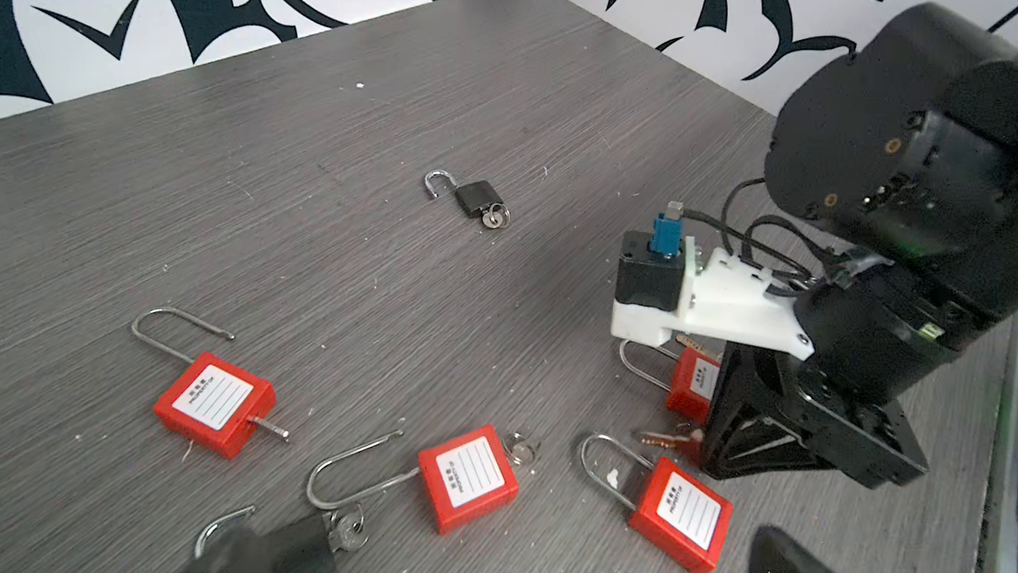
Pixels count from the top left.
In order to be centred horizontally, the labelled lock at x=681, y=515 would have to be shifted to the left.
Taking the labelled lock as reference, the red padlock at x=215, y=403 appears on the left side in the photo.
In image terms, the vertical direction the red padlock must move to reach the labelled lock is down.
